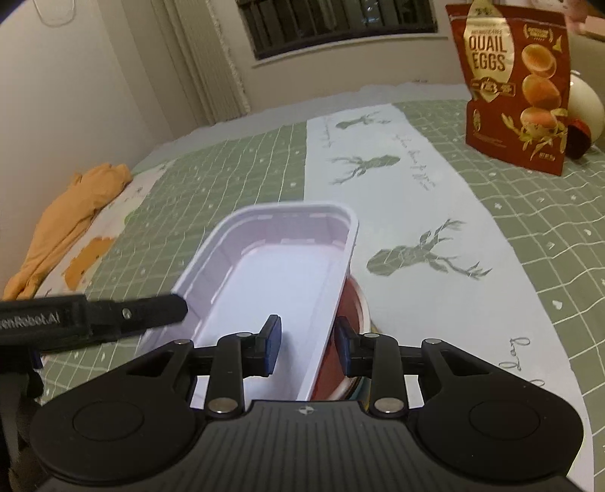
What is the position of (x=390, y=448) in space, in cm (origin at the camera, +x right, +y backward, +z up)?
(1.6, -4.3, -3.7)

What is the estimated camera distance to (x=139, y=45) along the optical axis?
49.55 inches

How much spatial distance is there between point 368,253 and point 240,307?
0.801 ft

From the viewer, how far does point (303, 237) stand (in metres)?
0.189

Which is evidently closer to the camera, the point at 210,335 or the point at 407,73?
the point at 210,335

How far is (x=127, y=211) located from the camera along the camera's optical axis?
0.765 metres

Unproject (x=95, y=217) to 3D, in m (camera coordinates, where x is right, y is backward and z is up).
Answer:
(-0.823, -0.866, 0.150)

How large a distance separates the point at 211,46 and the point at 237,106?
0.563 meters

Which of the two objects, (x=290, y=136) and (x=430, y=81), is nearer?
(x=290, y=136)

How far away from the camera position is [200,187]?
0.707 meters

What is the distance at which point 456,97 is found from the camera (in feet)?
2.691

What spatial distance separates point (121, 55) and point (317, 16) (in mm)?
1400

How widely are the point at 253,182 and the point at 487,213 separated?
0.493 metres

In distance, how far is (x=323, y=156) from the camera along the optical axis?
0.642m

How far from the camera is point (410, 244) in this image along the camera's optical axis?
368mm

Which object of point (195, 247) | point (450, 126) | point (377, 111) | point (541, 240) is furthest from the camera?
point (377, 111)

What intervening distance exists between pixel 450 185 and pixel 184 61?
2.225m

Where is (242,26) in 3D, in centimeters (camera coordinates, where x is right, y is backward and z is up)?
(-48.6, -156.7, 172.8)

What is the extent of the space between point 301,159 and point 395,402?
66.2cm

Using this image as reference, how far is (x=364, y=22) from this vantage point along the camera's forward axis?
151.9cm

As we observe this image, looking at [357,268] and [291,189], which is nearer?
[357,268]

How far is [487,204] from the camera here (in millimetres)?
383

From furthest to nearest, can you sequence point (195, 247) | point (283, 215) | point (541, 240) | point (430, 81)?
point (430, 81) → point (195, 247) → point (541, 240) → point (283, 215)
